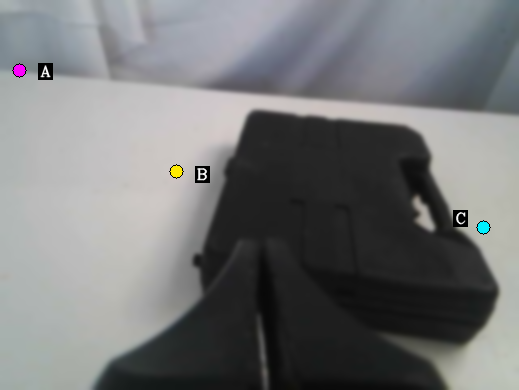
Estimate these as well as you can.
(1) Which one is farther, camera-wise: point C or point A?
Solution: point A
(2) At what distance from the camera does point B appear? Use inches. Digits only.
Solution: 18.3
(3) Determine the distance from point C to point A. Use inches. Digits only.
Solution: 33.0
